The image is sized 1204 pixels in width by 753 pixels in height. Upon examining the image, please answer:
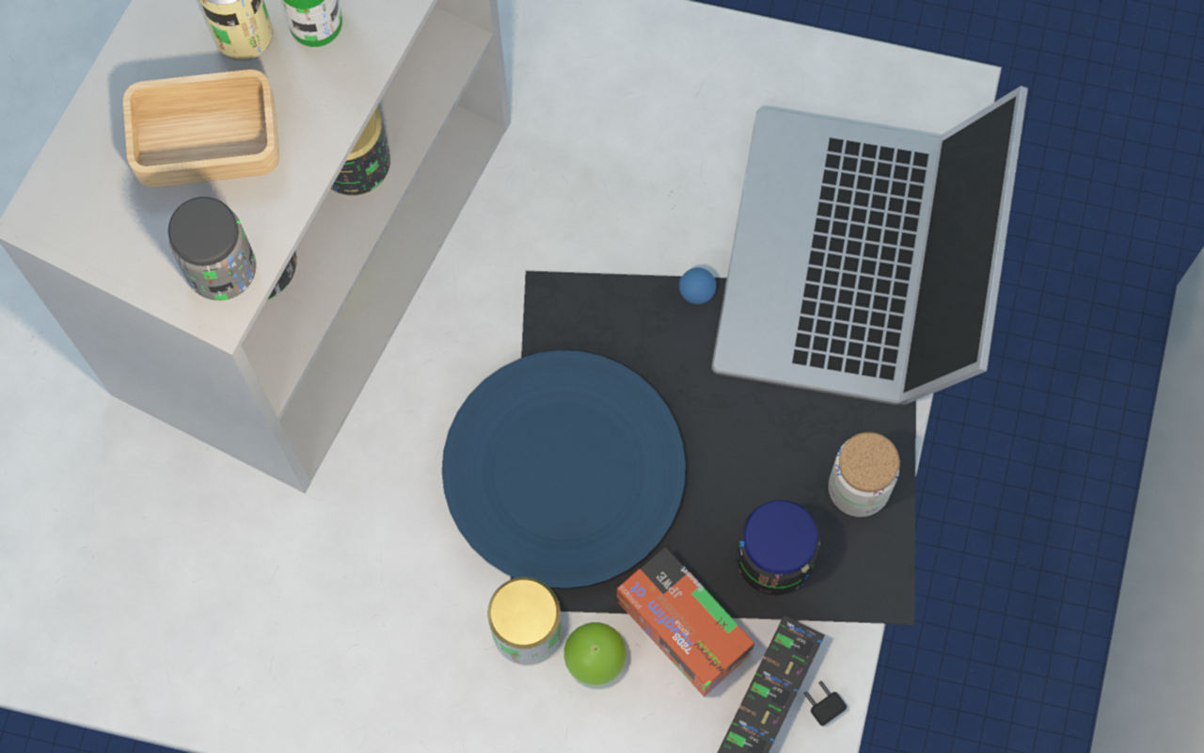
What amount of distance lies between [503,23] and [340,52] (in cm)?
61.8

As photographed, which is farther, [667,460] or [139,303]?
[667,460]

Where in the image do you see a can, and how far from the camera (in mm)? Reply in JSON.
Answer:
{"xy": [525, 620], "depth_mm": 2657}

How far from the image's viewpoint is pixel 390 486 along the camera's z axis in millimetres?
2811

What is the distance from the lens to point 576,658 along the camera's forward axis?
270.4cm

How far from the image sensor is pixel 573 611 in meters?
2.771

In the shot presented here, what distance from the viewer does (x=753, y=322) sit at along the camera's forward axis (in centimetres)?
284.1

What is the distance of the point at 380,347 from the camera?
2.838m

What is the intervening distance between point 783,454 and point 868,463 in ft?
0.499

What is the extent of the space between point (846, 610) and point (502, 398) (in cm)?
43.1

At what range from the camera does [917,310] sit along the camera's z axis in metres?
2.830

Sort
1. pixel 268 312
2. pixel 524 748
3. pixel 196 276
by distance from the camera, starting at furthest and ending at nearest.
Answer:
pixel 524 748 > pixel 268 312 > pixel 196 276

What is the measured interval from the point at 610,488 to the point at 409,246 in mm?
349

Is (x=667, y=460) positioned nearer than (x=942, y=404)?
Yes

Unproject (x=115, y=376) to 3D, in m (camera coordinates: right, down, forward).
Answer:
(-0.503, 0.000, 2.709)

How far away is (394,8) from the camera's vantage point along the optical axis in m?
2.366

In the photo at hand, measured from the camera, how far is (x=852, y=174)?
288.4cm

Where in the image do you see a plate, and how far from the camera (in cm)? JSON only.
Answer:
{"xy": [563, 469], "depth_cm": 280.7}

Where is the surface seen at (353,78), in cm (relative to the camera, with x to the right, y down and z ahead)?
(-22.3, -26.7, 234.9)
